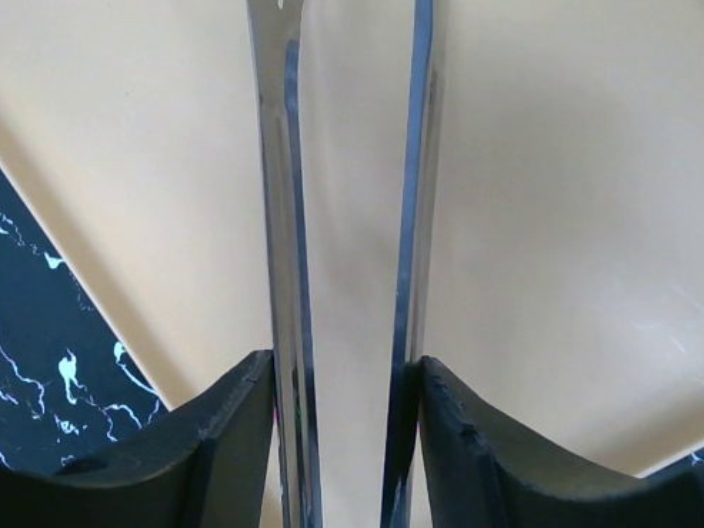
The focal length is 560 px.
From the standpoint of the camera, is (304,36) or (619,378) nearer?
(619,378)

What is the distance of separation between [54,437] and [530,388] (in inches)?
8.07

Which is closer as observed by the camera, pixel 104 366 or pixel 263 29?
pixel 263 29

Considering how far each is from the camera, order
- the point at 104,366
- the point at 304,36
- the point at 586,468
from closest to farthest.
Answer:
1. the point at 586,468
2. the point at 304,36
3. the point at 104,366

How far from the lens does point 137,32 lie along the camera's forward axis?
8.08 inches

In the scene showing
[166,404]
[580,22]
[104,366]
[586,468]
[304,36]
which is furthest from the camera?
[104,366]

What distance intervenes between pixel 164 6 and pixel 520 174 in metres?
0.136

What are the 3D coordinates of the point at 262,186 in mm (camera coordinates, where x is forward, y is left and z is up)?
(196, 31, 27)

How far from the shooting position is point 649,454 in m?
0.160

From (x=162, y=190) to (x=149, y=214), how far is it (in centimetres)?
1.1

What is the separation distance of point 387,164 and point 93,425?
0.168 m

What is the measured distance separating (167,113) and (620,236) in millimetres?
158

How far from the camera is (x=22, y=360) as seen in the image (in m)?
0.244

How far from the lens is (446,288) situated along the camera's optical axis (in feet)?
0.589

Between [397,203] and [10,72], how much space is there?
0.544 feet

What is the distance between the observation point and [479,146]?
0.566 ft

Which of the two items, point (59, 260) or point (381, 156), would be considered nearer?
point (381, 156)

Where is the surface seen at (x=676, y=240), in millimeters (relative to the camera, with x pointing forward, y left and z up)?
(158, -93, 7)

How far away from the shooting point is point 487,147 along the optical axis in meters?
0.172

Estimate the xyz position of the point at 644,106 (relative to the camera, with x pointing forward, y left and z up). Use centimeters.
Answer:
(15.8, -8.2, 4.4)

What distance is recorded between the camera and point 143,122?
0.208 metres

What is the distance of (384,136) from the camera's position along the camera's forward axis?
0.594ft

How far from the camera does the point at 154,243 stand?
0.211m
